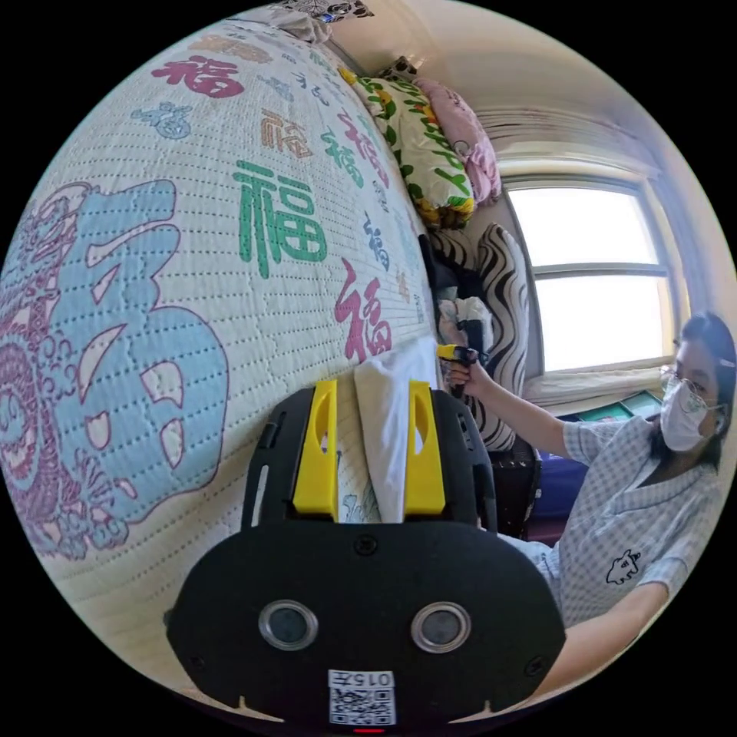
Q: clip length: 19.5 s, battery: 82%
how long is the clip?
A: the clip is 19.5 s long.
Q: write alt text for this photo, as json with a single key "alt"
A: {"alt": "fisheye view of a black and yellow gripper over a bed, with a person beside a bright window"}
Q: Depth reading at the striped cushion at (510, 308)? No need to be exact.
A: around 77 cm
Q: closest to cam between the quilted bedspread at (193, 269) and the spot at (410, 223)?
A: the quilted bedspread at (193, 269)
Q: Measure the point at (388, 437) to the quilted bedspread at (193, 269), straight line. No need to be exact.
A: around 20 cm
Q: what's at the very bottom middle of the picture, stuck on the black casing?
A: a qr code label
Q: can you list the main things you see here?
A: there's a bed with a quilted cover, some pillows, a window, a person, and a black and yellow gripper.
